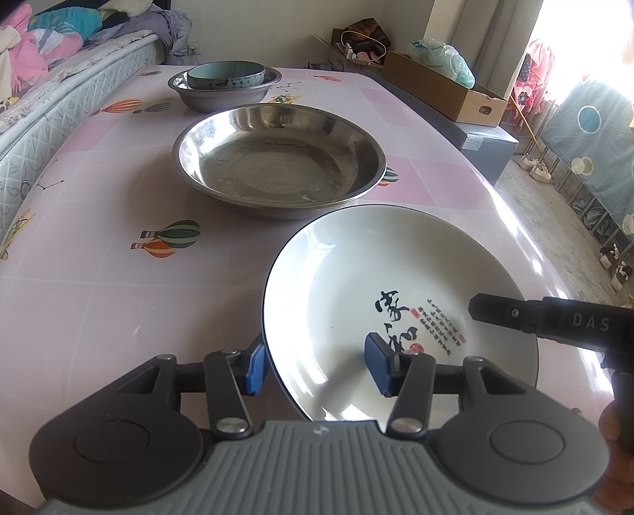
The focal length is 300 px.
Input: Not the pixel distance, the real one: how far is the surface at (x=277, y=55) from the surface at (x=389, y=107)?
Output: They're about 1543 mm apart.
Input: Find the depth of the surface at (x=415, y=401).
Output: The depth is 70 mm.
Input: Work out how far the surface at (x=415, y=401) is from the surface at (x=303, y=25).
Output: Best guess: 2032 mm.
